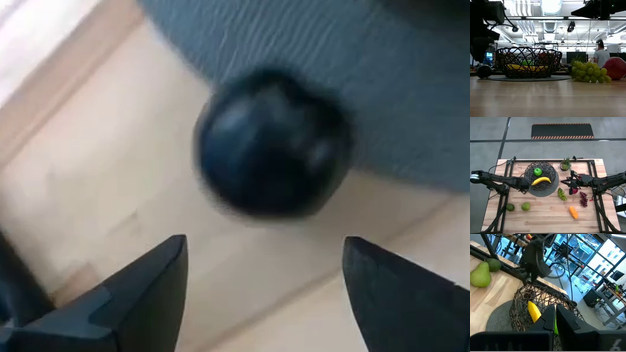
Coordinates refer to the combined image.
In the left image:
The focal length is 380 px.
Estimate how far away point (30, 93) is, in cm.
18.4
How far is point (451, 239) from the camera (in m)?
0.152
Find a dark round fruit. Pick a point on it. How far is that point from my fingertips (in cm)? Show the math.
Where the fingertips would meet: pixel (267, 252), depth ~ 11.0 cm
Dark round fruit: pixel (274, 145), depth ~ 12.0 cm
Forward = object depth - fingertip depth = 12.0 - 11.0 = 1.0 cm
Right of the fingertips ~ 0.3 cm
Down from the fingertips ~ -3.2 cm
Distance = sqrt(forward**2 + right**2 + down**2) = sqrt(1.0**2 + 0.3**2 + (-3.2)**2) = 3.4 cm
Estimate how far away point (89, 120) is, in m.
0.179
